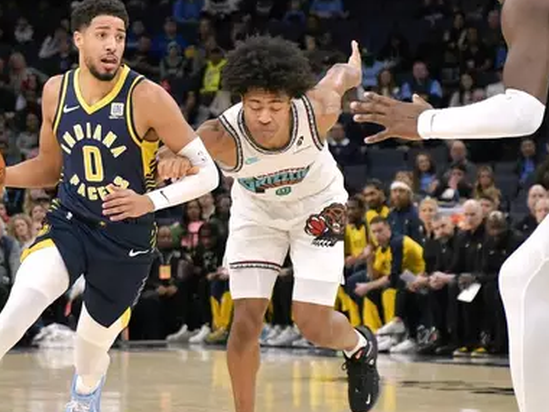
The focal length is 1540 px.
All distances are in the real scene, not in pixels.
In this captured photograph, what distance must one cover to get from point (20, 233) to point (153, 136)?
9.76m

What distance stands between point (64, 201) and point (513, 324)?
254 centimetres

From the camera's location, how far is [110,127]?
21.9ft

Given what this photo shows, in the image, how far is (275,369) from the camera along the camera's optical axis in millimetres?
12871

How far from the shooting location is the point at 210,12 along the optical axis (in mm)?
22432

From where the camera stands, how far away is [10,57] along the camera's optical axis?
21592 mm

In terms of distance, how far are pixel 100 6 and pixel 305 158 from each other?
3.71 feet

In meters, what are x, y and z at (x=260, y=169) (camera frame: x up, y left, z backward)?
(0.16, 0.06, -6.89)

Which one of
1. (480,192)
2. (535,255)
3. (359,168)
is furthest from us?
(359,168)

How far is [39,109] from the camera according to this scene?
67.2ft

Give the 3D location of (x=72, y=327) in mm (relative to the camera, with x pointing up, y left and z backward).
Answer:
(-1312, 2180, -16657)

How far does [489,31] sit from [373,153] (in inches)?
117

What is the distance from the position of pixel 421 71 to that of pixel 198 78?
3.05m

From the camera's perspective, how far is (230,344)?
273 inches

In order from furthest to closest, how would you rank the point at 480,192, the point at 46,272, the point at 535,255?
the point at 480,192 > the point at 46,272 > the point at 535,255

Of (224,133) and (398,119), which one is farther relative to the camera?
(224,133)

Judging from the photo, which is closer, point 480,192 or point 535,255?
point 535,255

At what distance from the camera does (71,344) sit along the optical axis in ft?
53.5

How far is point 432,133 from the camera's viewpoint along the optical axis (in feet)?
15.7

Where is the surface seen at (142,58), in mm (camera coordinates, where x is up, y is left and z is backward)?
(2049, 1838, -21477)

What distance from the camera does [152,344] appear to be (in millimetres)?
16862

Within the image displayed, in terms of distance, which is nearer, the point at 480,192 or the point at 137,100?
the point at 137,100

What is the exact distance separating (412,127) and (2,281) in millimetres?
11680
